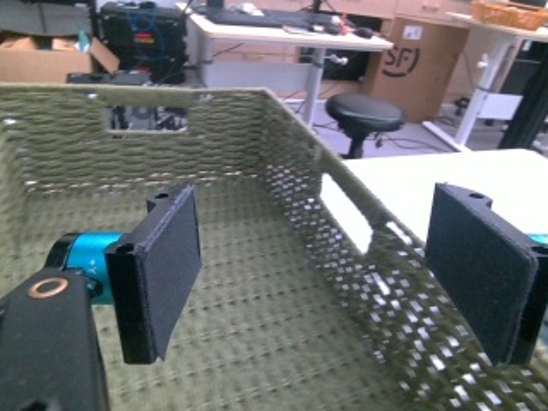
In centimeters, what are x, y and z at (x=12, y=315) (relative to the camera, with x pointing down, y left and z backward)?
(1.8, 4.3, -6.1)

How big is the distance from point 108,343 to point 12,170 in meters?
0.196

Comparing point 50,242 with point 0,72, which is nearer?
point 50,242

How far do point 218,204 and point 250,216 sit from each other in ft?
0.136

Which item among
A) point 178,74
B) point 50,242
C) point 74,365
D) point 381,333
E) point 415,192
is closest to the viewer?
point 74,365

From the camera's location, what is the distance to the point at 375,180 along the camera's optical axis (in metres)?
0.524

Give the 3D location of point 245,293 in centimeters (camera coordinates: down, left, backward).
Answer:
(7.6, 2.4, -32.3)

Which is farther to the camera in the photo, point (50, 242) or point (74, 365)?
point (50, 242)

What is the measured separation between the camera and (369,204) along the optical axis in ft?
0.852

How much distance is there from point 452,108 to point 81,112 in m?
3.194

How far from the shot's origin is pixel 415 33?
7.772ft

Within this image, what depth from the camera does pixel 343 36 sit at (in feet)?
4.986

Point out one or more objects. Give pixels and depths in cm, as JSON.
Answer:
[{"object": "basket", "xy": [261, 283], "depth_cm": 33.5}]

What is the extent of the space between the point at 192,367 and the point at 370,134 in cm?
128.0

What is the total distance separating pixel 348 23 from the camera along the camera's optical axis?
1.668m

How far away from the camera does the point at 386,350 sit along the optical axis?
275 mm

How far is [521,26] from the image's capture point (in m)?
1.914

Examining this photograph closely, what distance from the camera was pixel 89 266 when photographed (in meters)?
0.081
